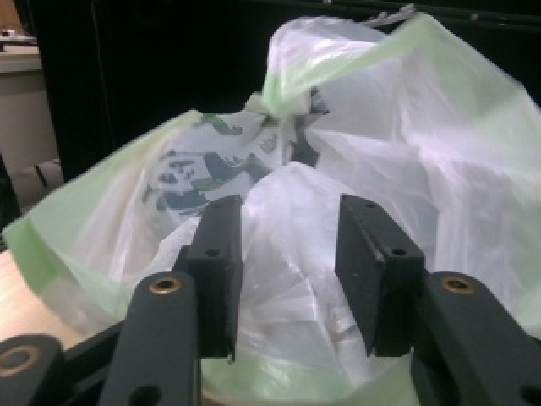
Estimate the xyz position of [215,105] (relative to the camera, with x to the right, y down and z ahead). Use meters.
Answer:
(-0.218, -0.383, 1.436)

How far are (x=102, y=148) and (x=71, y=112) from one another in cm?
20.9

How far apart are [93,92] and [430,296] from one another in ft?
5.30

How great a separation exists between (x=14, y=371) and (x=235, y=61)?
4.551 ft

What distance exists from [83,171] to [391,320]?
1.67 metres

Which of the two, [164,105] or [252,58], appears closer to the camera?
[252,58]

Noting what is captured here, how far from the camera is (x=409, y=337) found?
8.2cm

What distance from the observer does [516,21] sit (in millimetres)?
995

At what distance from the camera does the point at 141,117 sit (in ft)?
5.21

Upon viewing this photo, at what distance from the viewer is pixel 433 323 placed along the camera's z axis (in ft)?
0.23

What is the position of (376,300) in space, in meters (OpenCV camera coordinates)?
(0.024, 0.022, 0.083)

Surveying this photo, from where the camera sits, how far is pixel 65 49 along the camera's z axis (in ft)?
4.20

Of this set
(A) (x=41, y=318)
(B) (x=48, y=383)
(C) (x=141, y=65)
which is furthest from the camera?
(C) (x=141, y=65)

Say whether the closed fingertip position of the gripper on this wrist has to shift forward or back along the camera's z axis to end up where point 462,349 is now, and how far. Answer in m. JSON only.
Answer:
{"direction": "back", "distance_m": 0.056}

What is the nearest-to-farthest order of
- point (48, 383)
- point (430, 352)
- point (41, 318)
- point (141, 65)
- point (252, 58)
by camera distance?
point (48, 383) → point (430, 352) → point (41, 318) → point (252, 58) → point (141, 65)

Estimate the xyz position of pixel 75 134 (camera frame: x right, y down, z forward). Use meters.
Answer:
(-0.782, -0.274, 1.431)

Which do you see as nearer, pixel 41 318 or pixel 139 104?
pixel 41 318

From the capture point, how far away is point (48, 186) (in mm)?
1953

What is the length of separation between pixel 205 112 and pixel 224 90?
5.06 inches

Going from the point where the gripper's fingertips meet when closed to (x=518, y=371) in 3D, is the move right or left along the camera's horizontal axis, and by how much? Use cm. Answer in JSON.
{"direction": "right", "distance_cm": 3.0}

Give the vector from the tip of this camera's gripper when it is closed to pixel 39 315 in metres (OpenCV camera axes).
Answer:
(-0.277, 0.125, 0.304)

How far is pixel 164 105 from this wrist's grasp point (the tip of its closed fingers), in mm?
1539

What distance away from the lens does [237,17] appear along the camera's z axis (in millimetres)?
1261

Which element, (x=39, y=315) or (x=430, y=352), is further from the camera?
(x=39, y=315)

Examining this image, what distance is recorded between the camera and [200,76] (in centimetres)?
141.1

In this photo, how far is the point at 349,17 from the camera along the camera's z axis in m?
1.12
